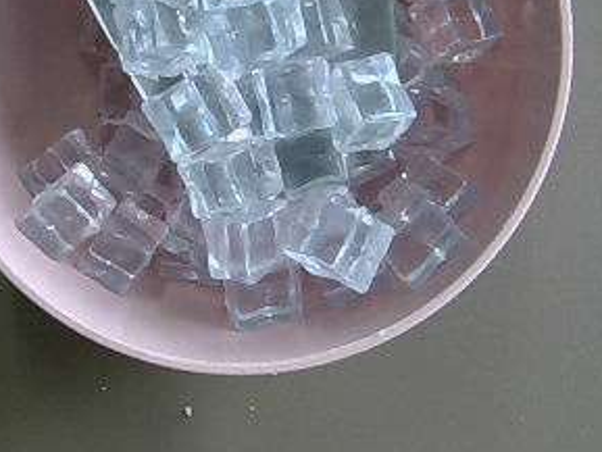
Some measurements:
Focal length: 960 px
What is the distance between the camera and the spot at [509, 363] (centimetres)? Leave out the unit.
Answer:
38.4
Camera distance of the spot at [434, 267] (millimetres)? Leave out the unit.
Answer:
304
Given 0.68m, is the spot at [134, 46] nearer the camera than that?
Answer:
yes
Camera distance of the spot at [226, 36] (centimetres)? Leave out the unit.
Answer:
29.2
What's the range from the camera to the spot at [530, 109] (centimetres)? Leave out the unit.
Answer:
30.8
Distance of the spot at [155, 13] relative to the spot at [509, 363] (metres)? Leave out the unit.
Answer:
0.194
